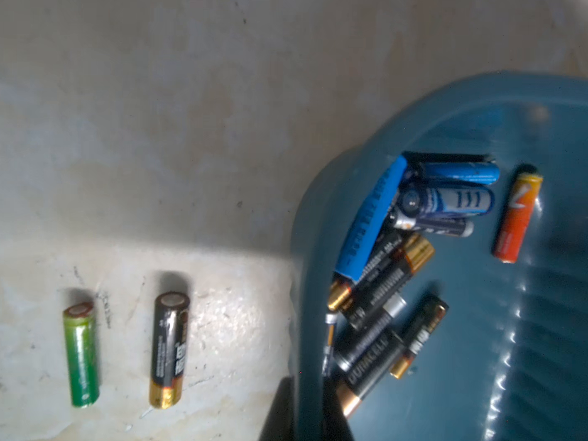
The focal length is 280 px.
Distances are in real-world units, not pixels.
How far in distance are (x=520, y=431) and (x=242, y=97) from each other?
23.2 cm

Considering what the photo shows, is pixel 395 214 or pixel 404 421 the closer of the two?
pixel 395 214

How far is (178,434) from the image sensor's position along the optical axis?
5.81 inches

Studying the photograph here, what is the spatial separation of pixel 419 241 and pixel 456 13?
93mm

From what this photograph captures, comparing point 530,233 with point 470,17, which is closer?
point 470,17

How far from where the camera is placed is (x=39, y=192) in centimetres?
11.1

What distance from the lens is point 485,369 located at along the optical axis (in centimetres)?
16.2

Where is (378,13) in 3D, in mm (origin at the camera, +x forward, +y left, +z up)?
(113, -34, 78)

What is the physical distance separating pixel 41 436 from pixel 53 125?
135mm

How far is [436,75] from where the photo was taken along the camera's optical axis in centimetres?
12.2

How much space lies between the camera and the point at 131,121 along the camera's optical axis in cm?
11.0

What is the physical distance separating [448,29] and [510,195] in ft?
0.26

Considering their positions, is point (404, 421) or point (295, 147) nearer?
point (295, 147)

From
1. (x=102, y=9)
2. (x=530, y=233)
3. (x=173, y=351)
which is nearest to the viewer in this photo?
(x=102, y=9)

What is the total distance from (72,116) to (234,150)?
0.06 metres

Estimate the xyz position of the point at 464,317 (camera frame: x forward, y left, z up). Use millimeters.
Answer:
(151, -98, -52)

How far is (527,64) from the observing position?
127mm

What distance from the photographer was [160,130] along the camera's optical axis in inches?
4.40

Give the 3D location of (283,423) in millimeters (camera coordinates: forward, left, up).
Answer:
(65, 2, -46)

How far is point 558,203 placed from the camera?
0.452ft

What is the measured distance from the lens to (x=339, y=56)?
11.5 cm

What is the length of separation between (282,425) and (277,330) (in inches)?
3.04

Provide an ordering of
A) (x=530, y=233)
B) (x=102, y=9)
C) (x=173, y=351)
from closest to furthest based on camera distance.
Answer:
(x=102, y=9)
(x=173, y=351)
(x=530, y=233)
